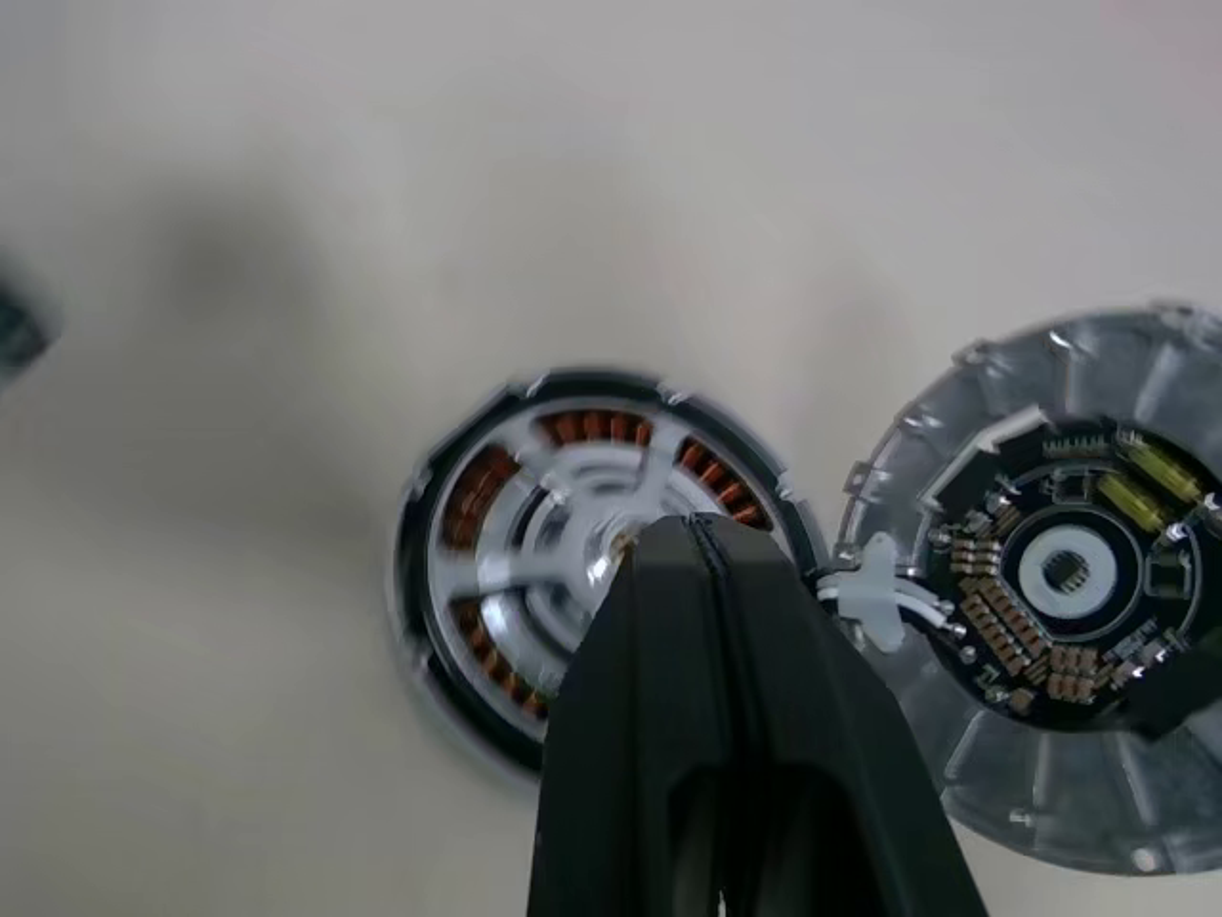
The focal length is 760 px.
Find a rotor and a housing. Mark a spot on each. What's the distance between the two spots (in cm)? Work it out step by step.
Rotor: pixel (552, 554), depth: about 15.4 cm
Housing: pixel (1074, 784), depth: about 11.8 cm
Difference in the image plane: about 9.0 cm
Depth difference = 15.4 - 11.8 = 3.6 cm
Total distance = sqrt(difference in the image plane^2 + depth difference^2) = sqrt(9.0^2 + 3.6^2) = 9.7 cm
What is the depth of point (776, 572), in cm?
7.5
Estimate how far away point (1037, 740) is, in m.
0.124
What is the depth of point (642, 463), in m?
0.165
